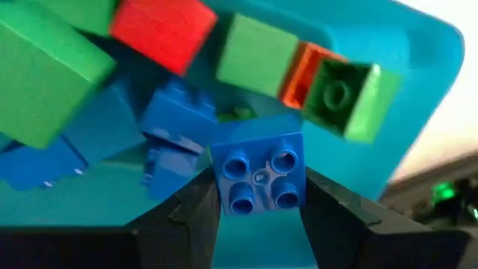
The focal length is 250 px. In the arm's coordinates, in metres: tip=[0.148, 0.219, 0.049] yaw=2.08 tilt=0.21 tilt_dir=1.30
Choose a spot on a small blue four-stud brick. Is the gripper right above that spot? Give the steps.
Small blue four-stud brick: pixel (257, 175)
Spot straight below the gripper: (263, 177)
Gap right in the image: about -0.007 m
Gap up in the image: about 0.014 m
Image right, in the arm's axes = (cos(yaw), sin(yaw)) = (cos(2.08), sin(2.08)) = (-0.487, 0.873)
Image up, in the arm's axes = (-sin(yaw), cos(yaw)) = (-0.873, -0.487)
Move = gap right * image right + gap up * image up = -0.007 * (-0.487, 0.873) + 0.014 * (-0.873, -0.487) = (-0.009, -0.013) m
Goal = tip + move = (0.148, 0.219) + (-0.009, -0.013) = (0.139, 0.206) m
Distance to move = sqrt((-0.009)^2 + (-0.013)^2) = 0.016 m
Lined up (within 0.02 m)? 0.016 < 0.02, so yes
